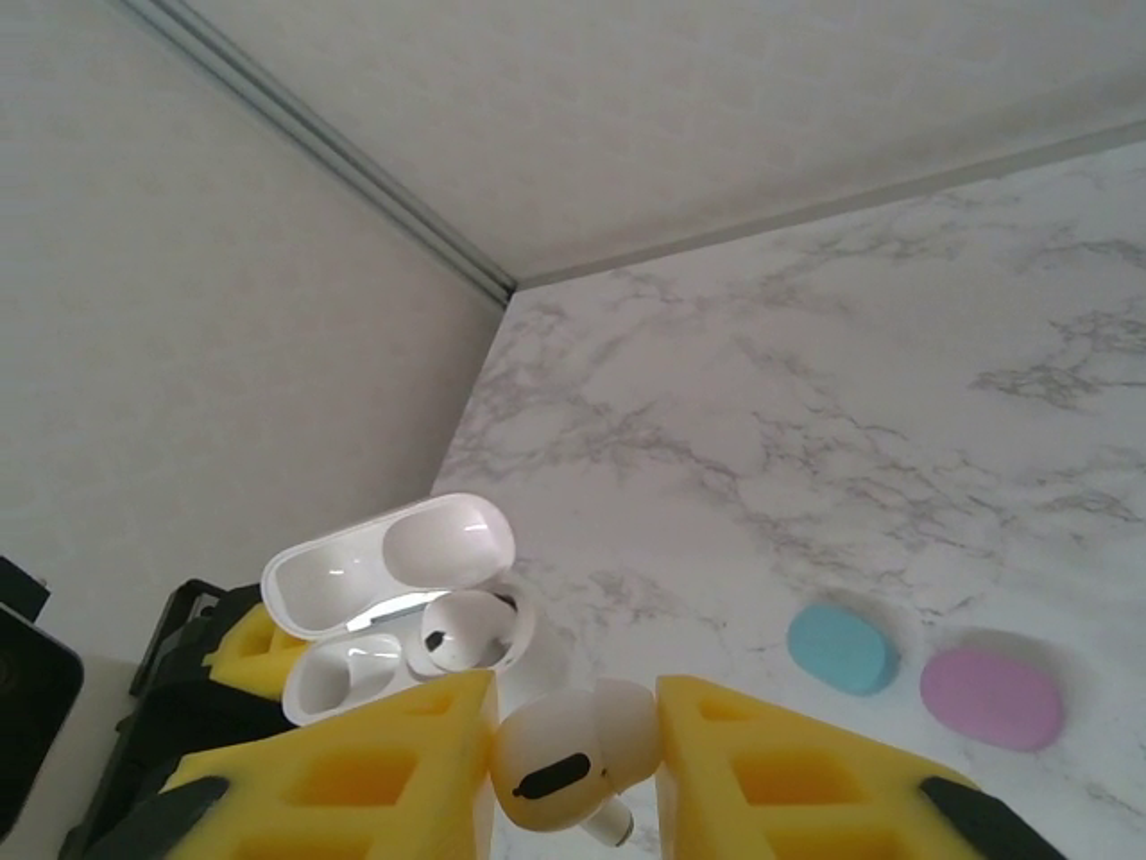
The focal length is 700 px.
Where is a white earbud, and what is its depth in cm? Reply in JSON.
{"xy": [575, 748], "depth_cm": 8.5}
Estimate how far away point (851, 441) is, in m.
0.475
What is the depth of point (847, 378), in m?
0.500
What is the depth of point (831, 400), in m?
0.500
